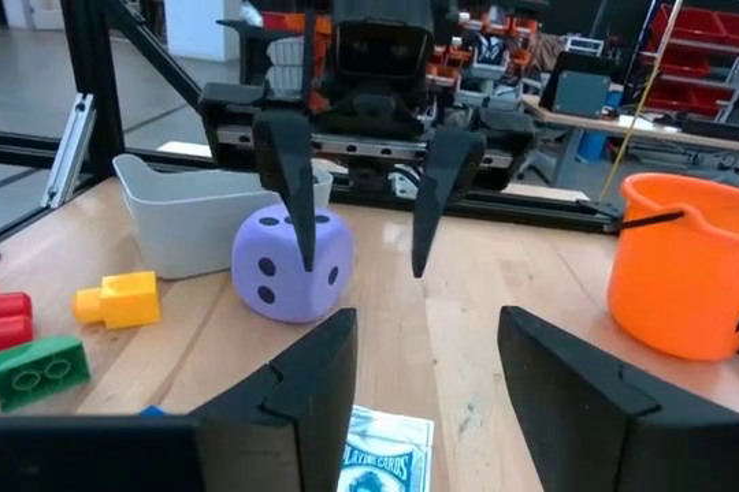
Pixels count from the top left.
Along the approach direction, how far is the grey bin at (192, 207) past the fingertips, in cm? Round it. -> 27 cm along the approach axis.
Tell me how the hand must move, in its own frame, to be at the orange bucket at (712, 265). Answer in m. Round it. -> The hand-frame displacement from the fingertips to the orange bucket at (712, 265) is 0.24 m right, 0.07 m down and 0.21 m forward.
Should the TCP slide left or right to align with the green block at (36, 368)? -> Pretty sure it's left.
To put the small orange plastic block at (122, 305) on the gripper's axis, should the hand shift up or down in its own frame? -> For pointing at the small orange plastic block at (122, 305), the required vertical shift in the gripper frame is down.
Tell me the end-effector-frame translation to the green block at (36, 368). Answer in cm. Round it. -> The TCP reaches the green block at (36, 368) after a tool-frame translation of 23 cm left, 11 cm down and 13 cm forward.
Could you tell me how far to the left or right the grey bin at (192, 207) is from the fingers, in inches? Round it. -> I'd say 7 in left.
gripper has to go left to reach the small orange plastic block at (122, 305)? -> Yes
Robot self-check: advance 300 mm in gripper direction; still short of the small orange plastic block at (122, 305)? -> No
